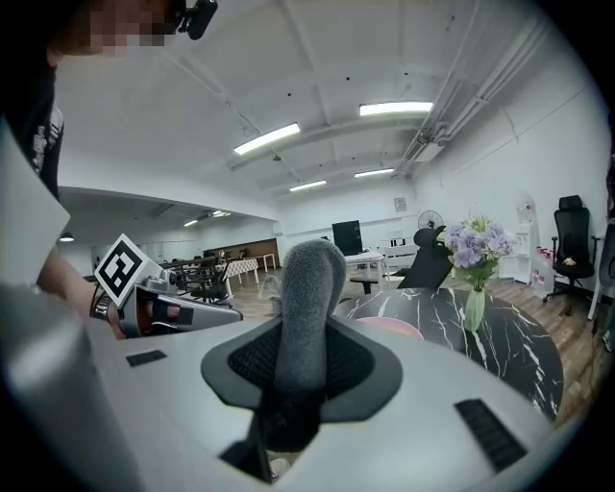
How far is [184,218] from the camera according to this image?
4799mm

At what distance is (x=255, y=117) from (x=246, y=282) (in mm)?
4416

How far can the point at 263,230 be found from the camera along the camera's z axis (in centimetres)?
559.8

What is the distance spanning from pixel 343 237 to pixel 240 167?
3.322 meters

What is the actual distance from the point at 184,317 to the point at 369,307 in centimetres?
63.2

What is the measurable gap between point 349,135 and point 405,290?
3730 mm

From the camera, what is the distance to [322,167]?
14.433 ft

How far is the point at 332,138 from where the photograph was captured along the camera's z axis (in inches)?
114.15

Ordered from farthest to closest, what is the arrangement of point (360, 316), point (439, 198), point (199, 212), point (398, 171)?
point (199, 212) → point (398, 171) → point (439, 198) → point (360, 316)

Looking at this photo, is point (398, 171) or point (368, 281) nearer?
point (368, 281)

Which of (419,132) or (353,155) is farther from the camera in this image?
(353,155)

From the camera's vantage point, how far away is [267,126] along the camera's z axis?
8.111 ft

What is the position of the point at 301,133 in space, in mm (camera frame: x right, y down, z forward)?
(-151, -2482, 2796)

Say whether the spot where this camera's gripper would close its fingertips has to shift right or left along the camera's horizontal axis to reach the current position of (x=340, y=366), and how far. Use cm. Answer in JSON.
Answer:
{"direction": "right", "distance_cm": 2.7}

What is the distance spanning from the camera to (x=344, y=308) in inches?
23.25

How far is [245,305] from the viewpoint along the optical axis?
2.613 meters

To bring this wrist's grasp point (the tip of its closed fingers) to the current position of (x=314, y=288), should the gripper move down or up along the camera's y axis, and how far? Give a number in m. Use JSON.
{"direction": "up", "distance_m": 0.023}

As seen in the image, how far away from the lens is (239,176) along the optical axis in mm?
3998

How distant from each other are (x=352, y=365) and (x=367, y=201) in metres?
5.710

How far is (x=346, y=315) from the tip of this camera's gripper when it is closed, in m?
0.513

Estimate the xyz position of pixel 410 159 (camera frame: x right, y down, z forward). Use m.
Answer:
(2.836, -2.329, 3.166)

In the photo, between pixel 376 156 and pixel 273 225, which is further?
pixel 273 225

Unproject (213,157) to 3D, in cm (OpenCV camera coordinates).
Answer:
(-236.6, -216.9, 294.5)

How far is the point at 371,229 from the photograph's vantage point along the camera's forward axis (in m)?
5.084

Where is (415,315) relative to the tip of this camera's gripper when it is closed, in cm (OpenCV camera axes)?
(39.2, 20.7, 31.0)

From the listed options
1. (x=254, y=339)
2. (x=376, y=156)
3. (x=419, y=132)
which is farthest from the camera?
(x=376, y=156)

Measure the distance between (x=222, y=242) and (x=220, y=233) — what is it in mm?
372
